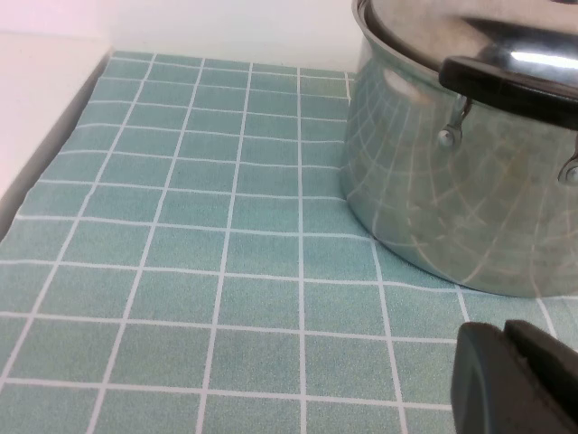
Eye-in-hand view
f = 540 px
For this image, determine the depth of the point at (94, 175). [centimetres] approximately 44 centimetres
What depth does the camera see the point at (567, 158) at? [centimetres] approximately 27 centimetres
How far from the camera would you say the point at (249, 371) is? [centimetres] approximately 30 centimetres
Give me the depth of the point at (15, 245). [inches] approximately 14 inches
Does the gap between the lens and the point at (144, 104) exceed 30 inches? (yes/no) no
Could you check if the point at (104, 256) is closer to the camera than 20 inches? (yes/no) yes
